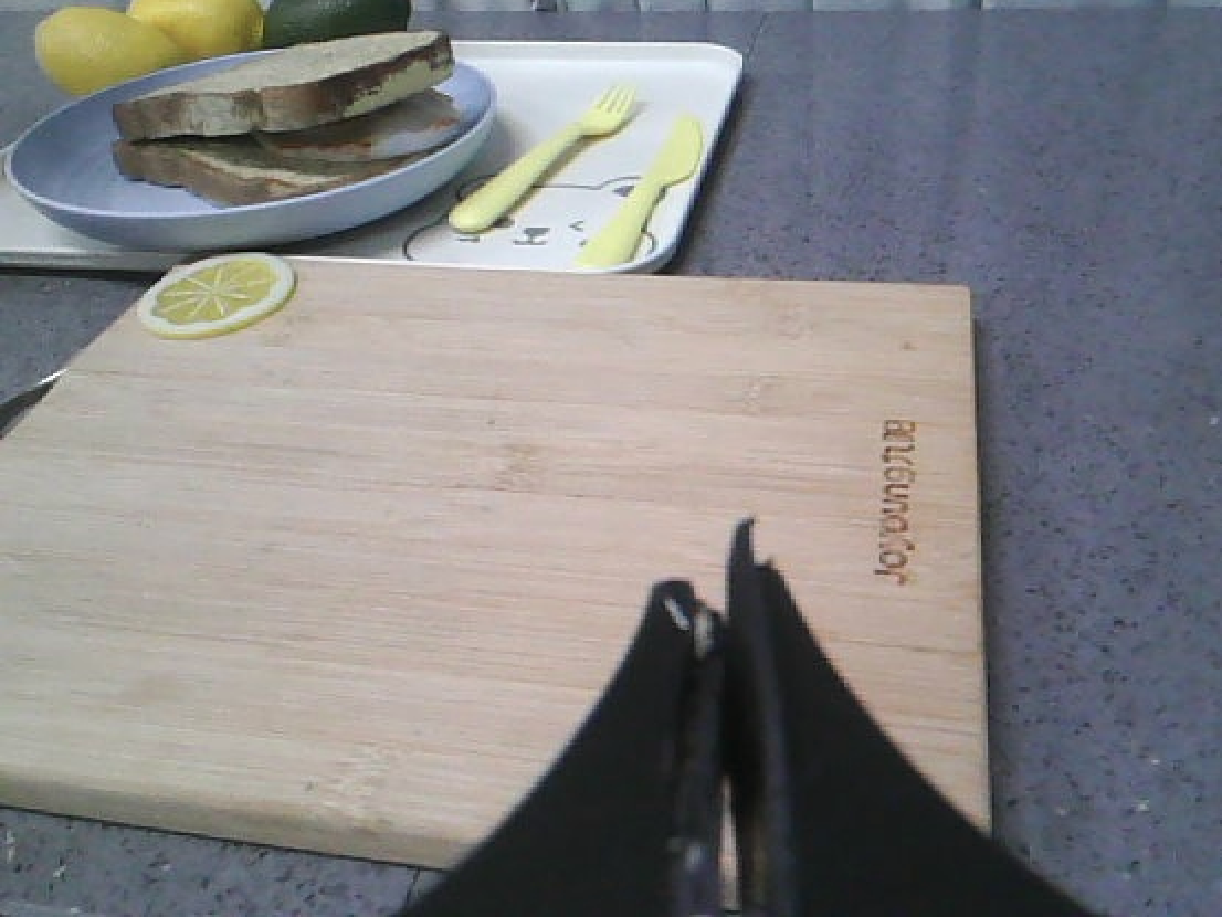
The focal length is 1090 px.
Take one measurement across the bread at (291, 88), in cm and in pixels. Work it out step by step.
Actual span ~ 16.4 cm
Endpoints: (121, 129), (452, 51)
Span in pixels = sqrt((452 - 121)**2 + (129 - 51)**2) = 340 px
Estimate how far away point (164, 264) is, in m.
0.473
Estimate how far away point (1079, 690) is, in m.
0.282
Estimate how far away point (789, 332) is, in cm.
39.1
